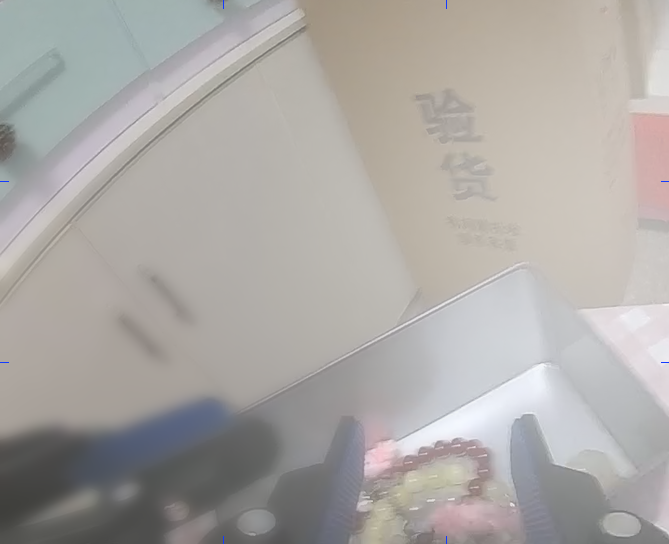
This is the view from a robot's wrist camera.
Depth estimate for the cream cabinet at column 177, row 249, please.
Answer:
711 millimetres
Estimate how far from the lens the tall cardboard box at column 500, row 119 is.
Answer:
708 millimetres
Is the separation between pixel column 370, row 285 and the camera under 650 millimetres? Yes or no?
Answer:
no
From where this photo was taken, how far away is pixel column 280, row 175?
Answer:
836 millimetres
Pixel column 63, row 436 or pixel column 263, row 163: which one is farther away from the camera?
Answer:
pixel column 263, row 163
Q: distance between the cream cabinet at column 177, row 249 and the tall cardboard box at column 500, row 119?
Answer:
517 millimetres
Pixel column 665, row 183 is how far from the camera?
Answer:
944 millimetres
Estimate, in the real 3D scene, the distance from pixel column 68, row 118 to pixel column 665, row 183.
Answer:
1178 millimetres
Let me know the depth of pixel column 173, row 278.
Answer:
710 millimetres
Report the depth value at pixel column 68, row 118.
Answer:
644 millimetres
